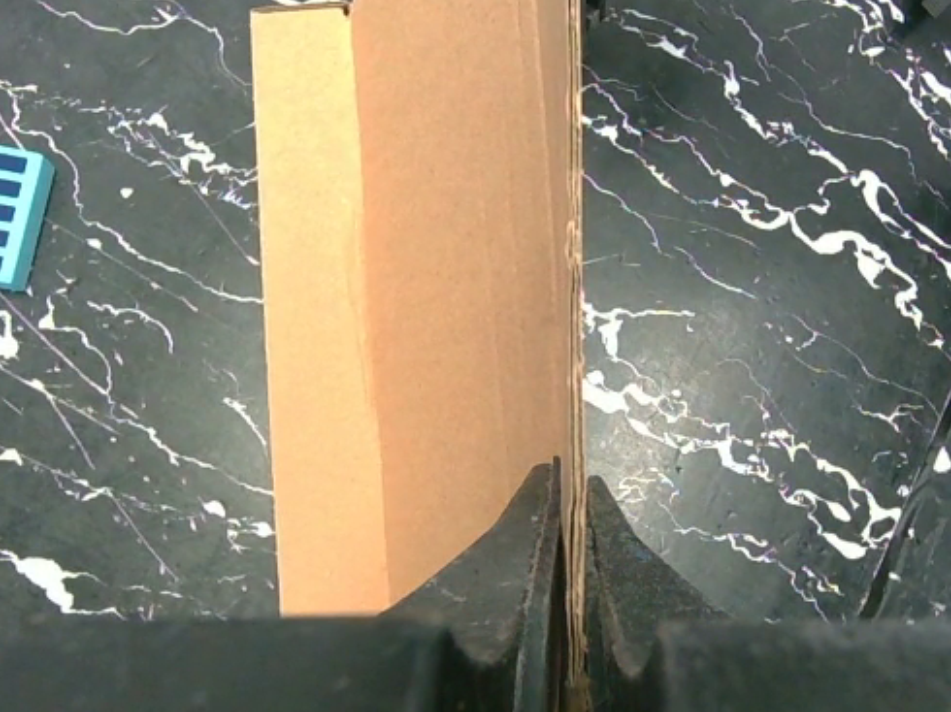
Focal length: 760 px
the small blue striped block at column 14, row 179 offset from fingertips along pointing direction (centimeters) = 18.8
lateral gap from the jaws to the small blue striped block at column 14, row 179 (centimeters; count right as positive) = -23.5
